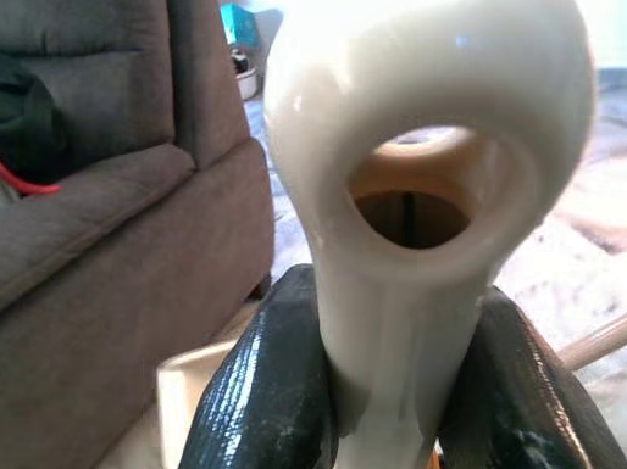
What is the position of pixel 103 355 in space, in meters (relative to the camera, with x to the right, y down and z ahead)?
(-0.358, 0.206, 0.862)

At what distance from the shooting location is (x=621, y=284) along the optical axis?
3.769 ft

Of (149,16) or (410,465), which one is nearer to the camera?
(410,465)

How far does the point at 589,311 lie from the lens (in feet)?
3.595

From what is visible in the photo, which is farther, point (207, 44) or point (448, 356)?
point (207, 44)

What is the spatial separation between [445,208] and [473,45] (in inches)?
0.76

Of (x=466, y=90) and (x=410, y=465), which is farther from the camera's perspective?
(x=410, y=465)

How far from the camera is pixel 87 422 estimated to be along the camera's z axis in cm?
85.5

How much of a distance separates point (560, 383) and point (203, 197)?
3.185 feet

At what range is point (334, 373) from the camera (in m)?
0.069

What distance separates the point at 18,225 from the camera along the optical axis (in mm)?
801

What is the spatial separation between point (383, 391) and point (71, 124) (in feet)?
3.152

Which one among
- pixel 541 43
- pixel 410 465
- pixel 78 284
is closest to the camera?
pixel 541 43

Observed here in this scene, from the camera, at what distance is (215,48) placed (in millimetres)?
1001

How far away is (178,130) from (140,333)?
1.276 ft

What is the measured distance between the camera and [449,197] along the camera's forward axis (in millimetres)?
62

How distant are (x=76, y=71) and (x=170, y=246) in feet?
1.127

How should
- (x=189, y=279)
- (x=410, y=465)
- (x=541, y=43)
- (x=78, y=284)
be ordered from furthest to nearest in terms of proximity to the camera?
(x=189, y=279) > (x=78, y=284) > (x=410, y=465) > (x=541, y=43)

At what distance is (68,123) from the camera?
35.38 inches

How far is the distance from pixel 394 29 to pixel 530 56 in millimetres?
15

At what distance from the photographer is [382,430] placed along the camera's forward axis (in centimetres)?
7.4

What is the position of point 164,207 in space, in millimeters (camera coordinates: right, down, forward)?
(-271, -49, 922)

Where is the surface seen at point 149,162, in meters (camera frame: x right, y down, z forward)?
(-0.292, -0.129, 0.911)
